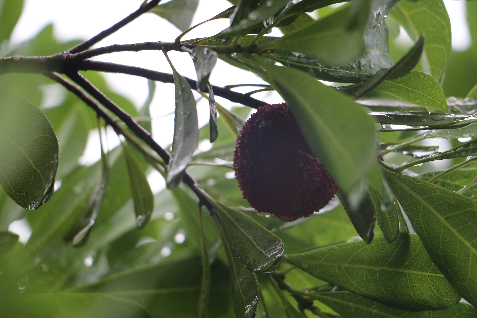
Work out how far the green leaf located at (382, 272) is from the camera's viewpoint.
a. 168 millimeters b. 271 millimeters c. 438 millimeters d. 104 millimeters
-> d. 104 millimeters
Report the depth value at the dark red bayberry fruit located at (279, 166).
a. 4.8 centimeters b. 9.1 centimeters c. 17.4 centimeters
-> b. 9.1 centimeters
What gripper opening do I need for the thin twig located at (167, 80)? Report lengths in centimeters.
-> 0.2 centimeters
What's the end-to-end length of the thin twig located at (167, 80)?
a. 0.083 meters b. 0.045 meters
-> b. 0.045 meters
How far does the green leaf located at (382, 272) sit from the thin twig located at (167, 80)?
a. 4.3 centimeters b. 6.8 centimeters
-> b. 6.8 centimeters
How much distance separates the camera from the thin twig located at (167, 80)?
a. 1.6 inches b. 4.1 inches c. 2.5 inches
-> b. 4.1 inches
